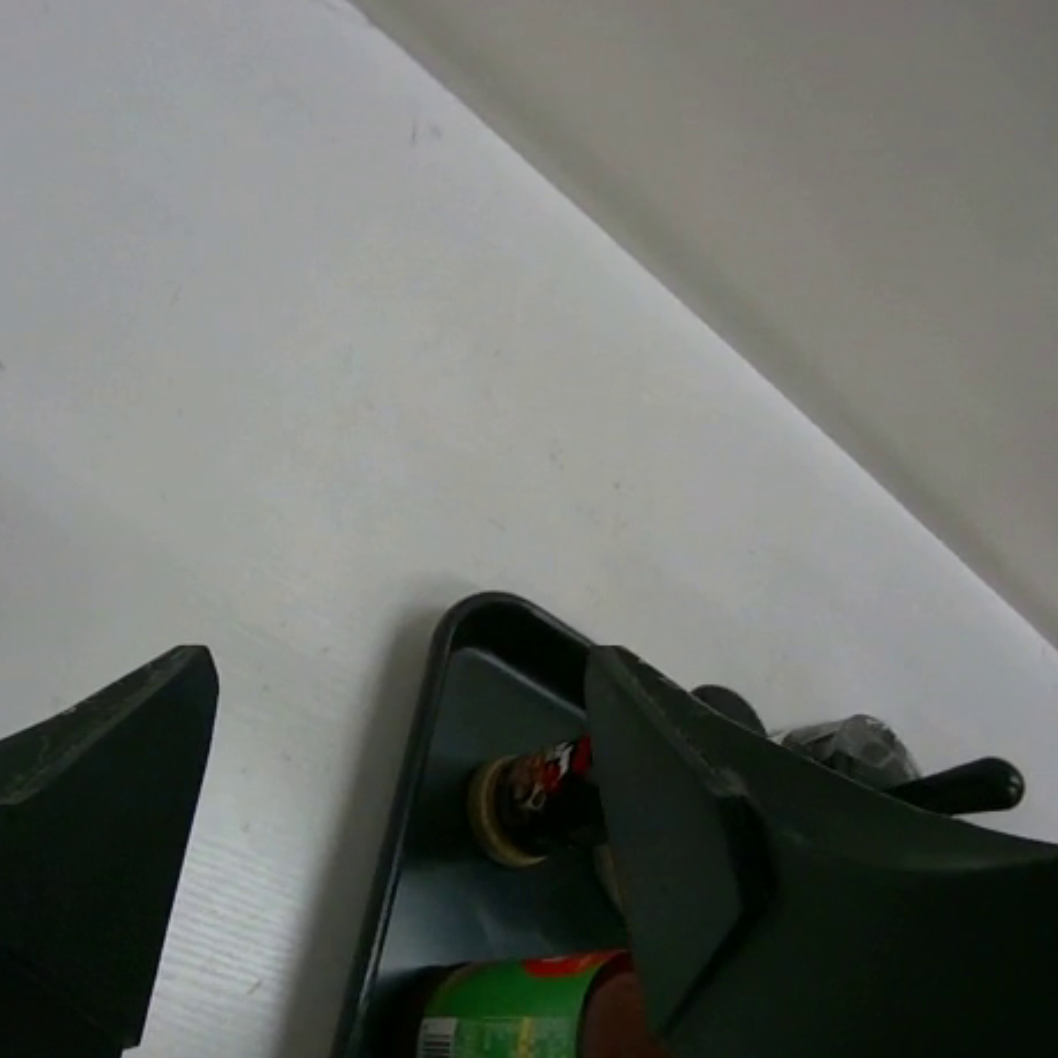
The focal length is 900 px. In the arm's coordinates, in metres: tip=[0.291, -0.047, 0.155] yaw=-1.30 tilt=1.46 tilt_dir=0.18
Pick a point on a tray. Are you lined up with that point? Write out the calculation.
Tray: pixel (505, 667)
Going straight down, the gripper lands at: (92, 843)
Offset right in the picture ≈ 0.150 m
Offset up in the picture ≈ 0.093 m
Picture right, in the arm's axes = (cos(yaw), sin(yaw)) = (cos(-1.30), sin(-1.30)) = (0.267, -0.964)
Picture up, in the arm's axes = (-sin(yaw), cos(yaw)) = (0.964, 0.267)
Move = offset right × picture right + offset up × picture up = 0.150 × (0.267, -0.964) + 0.093 × (0.964, 0.267) = (0.130, -0.120) m
New position = tip + move = (0.291, -0.047) + (0.130, -0.120) = (0.421, -0.167) m
Length of the move = √(0.130² + (-0.120)²) = 0.177 m
Lined up (within 0.02 m)? 0.177 ≥ 0.02, so no
